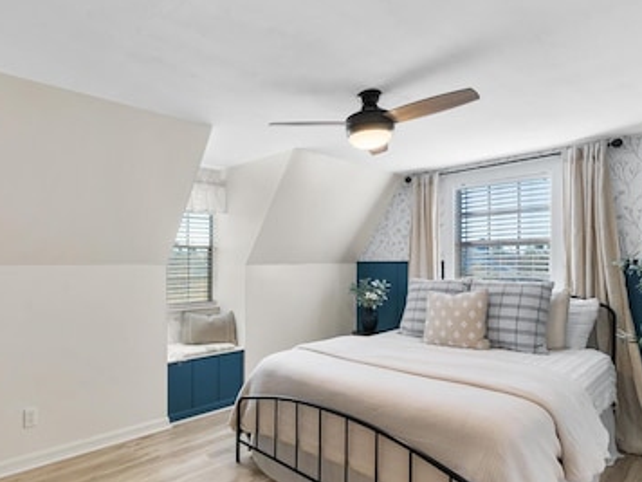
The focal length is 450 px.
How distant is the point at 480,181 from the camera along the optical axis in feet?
14.6

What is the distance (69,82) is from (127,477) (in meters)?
2.33

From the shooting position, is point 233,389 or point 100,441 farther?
point 233,389

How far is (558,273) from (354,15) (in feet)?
9.84

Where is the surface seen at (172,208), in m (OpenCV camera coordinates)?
(-1.13, -0.23, 3.28)

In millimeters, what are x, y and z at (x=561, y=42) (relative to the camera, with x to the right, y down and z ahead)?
(1022, -849, 2206)

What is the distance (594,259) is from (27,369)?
163 inches

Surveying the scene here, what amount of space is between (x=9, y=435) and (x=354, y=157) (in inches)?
133

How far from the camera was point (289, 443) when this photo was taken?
253 centimetres

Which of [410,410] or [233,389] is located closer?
[410,410]

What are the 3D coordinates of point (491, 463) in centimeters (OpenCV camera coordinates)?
(64, 87, 178)

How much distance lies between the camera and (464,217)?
4.58 m

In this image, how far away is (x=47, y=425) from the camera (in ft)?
9.05

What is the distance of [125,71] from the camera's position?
7.22ft

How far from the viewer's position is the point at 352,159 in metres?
4.23

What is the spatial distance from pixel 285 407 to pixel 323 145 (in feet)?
6.83

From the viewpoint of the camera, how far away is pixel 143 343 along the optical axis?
3.33 m

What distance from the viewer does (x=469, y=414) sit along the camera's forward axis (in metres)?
1.94

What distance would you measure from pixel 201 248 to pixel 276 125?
1.86 m

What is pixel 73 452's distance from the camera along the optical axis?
284 cm

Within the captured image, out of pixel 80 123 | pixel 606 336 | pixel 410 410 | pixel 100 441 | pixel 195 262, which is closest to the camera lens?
pixel 410 410

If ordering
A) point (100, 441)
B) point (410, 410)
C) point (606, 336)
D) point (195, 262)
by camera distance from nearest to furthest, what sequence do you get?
point (410, 410), point (100, 441), point (606, 336), point (195, 262)

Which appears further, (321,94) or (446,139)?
(446,139)
